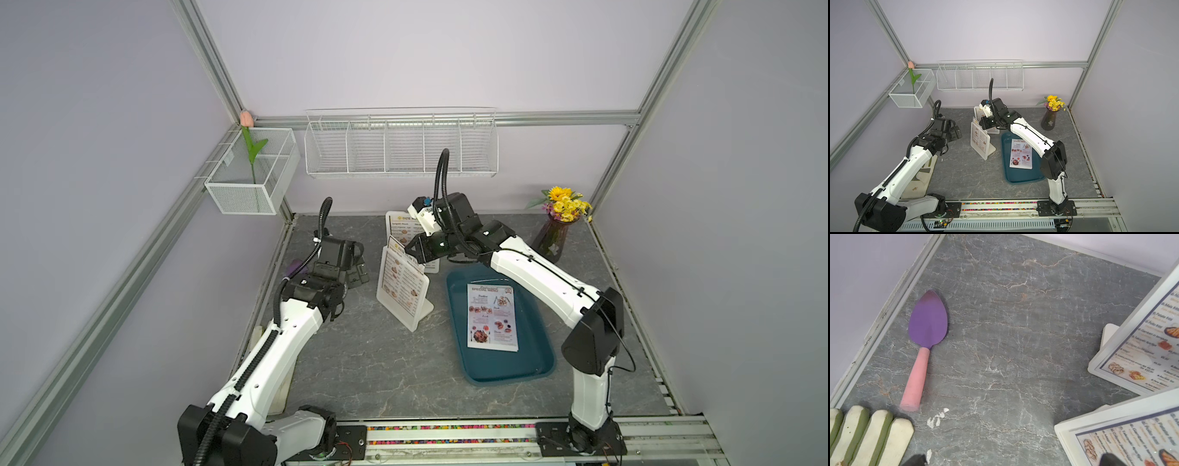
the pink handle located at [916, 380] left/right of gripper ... Left
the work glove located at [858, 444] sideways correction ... 228 mm to the left
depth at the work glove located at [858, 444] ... 268 mm
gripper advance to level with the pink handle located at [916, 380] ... 177 mm
